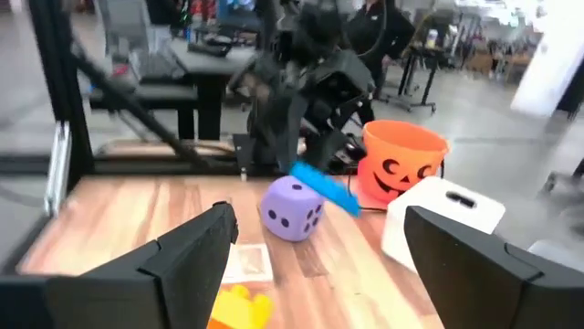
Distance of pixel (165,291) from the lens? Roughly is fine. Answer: The distance from the camera to pixel (165,291) is 6 cm.
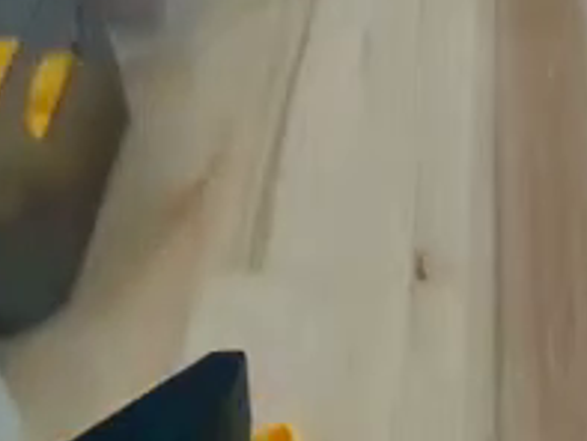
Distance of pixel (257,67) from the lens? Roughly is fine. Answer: The distance from the camera to pixel (257,67) is 39 cm.
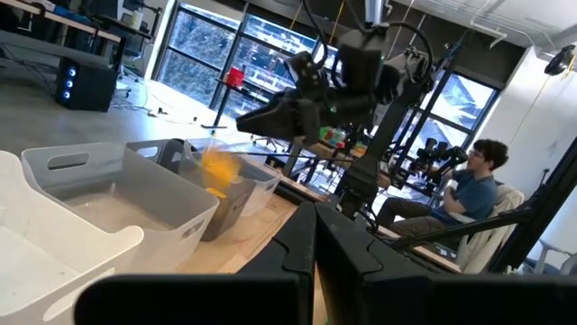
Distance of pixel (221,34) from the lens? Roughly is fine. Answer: The distance from the camera to pixel (221,34) is 463 cm.
